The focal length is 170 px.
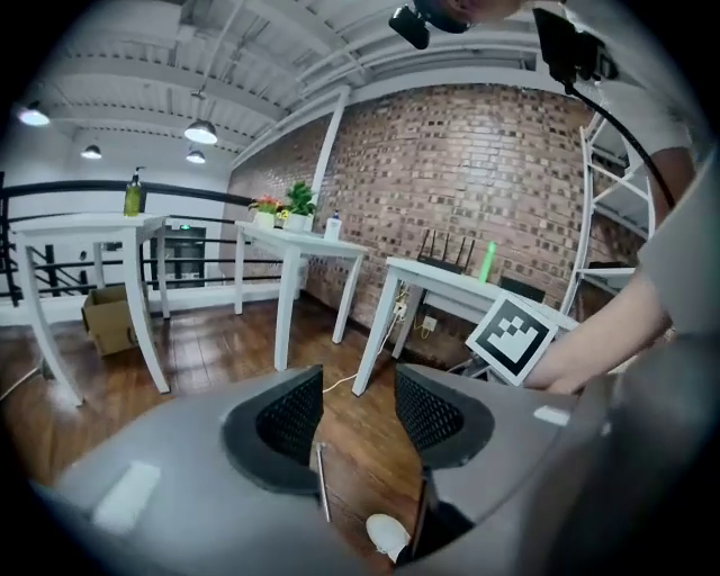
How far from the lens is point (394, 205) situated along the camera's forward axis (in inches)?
48.21

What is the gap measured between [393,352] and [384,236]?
2.961 feet

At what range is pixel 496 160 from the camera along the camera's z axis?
76.5 centimetres

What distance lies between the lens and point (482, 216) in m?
0.88

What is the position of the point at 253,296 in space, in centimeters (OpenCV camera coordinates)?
(-104.6, 10.8, 151.1)

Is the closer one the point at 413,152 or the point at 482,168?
the point at 482,168

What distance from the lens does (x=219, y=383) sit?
62.9cm

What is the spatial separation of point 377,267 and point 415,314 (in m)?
0.47

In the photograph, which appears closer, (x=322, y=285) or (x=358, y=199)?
(x=358, y=199)

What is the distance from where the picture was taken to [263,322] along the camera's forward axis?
1.24 metres

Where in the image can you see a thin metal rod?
[322, 480]

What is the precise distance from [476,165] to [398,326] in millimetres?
1271

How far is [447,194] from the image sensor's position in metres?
0.99

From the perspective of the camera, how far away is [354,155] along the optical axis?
139.7 cm

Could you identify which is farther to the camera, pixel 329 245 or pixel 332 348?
pixel 332 348

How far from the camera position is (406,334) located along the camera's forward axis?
116.6 centimetres

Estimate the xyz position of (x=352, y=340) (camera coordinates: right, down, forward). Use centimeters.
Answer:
(-6.2, 45.0, 135.2)

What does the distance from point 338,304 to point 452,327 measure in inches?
40.37
